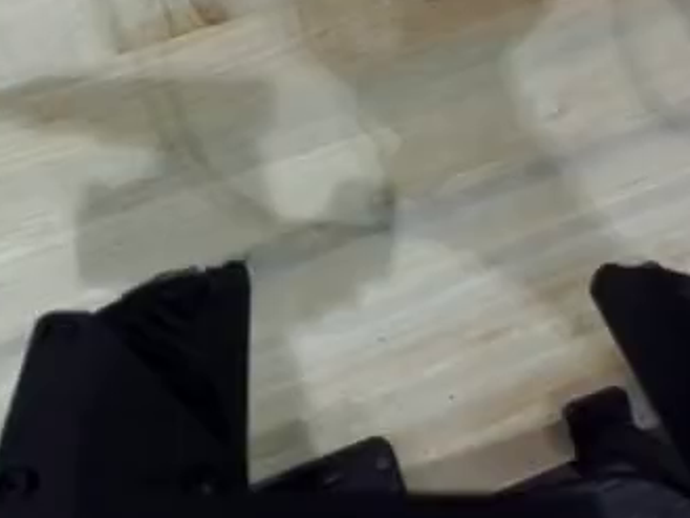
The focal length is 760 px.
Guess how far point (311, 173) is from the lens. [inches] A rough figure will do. I'd say 19 in.
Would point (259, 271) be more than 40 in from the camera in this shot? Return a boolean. false
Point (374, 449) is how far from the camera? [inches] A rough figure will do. I'd estimate 21 in.
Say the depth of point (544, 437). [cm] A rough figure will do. I'd estimate 57 cm.
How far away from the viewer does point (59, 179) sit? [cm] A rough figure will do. The depth is 44 cm.
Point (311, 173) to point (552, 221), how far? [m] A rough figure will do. 0.17 m
